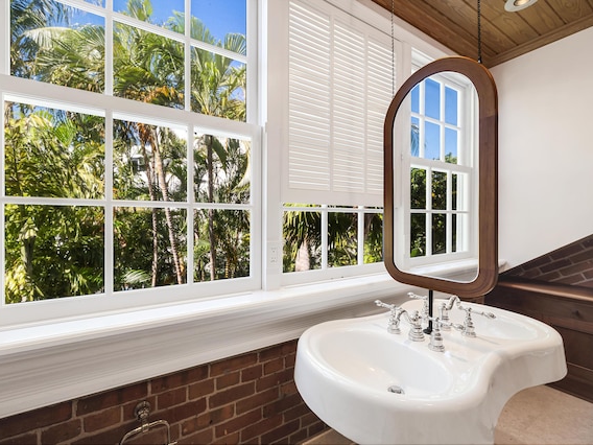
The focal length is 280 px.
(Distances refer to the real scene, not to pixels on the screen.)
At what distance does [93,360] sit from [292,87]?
53.5 inches

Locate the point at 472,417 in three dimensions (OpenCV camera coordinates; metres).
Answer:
(0.41, 0.45, 0.66)

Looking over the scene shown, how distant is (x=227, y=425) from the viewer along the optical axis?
1150 mm

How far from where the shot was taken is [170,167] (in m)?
2.60

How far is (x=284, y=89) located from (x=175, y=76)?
1397 millimetres

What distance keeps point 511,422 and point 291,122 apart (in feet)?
5.43

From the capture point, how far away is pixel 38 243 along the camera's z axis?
205 cm

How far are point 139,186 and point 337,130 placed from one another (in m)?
1.95

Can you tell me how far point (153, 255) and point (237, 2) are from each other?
6.74 ft

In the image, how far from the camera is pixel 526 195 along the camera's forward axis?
1.64 metres

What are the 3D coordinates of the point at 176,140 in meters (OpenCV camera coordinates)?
(-1.14, -0.78, 2.69)

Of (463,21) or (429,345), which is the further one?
(463,21)

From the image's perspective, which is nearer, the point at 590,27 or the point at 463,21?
the point at 590,27

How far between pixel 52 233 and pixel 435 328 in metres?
2.66

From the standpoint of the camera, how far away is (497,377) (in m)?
0.80

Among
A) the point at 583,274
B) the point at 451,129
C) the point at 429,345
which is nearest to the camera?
the point at 429,345

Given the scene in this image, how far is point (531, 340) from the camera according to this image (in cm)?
95

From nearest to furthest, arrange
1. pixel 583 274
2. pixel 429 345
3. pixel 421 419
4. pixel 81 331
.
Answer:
1. pixel 421 419
2. pixel 81 331
3. pixel 429 345
4. pixel 583 274

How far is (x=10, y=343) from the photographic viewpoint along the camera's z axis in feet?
2.42

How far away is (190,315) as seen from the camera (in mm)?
980

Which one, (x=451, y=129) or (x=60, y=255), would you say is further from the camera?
(x=60, y=255)

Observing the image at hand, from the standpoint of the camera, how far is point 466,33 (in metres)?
1.92

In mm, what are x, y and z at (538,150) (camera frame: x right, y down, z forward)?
(1341, -397, 1580)
